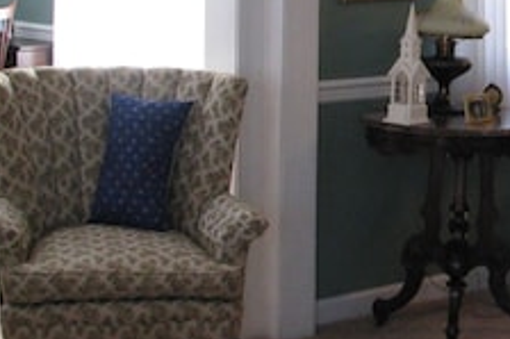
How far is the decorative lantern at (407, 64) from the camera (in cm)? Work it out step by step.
Edges: (411, 3), (409, 124)
Physical size ≈ 40.9 cm
Size in pixels = √((411 − 409)² + (124 − 3)²) = 121 px
Focal length ≈ 1650 px
Distance = focal length × physical size ÷ size in pixels = 1650 × 40.9 ÷ 121 = 557.7 cm
